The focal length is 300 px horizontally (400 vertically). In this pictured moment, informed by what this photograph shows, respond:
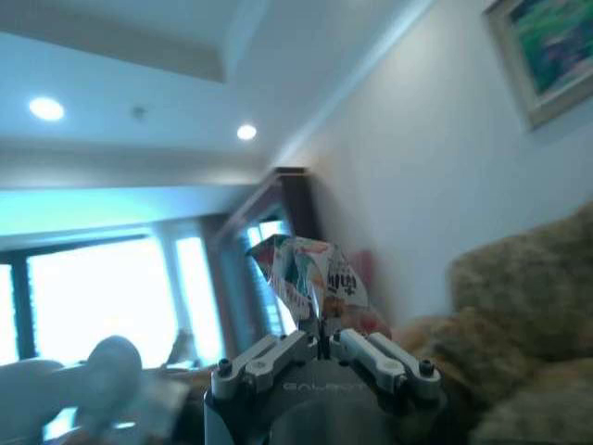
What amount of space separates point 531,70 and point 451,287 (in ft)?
3.499

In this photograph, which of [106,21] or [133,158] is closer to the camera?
[106,21]

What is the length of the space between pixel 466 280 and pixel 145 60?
7.538 ft

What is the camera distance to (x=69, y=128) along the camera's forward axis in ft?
7.326

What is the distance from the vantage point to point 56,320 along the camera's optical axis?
3045mm

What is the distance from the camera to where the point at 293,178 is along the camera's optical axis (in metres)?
3.017

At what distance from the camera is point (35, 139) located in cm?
220.6

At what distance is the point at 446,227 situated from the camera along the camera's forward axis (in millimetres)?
2189

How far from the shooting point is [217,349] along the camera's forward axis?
4003 millimetres

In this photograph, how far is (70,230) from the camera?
3.233m

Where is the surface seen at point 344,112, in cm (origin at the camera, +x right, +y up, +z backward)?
(42.1, 79.9, -280.3)

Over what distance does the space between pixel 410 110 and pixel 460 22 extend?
52.5 cm

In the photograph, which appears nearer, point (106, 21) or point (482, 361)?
point (482, 361)

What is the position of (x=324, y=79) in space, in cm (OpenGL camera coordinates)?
(23.7, 101.7, -276.0)

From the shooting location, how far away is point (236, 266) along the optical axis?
147.07 inches

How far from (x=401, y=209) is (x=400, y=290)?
50.5 cm

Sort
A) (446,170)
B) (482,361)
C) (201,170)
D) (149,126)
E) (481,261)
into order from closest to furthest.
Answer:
(482,361) < (481,261) < (446,170) < (149,126) < (201,170)

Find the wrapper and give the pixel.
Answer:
(309,279)
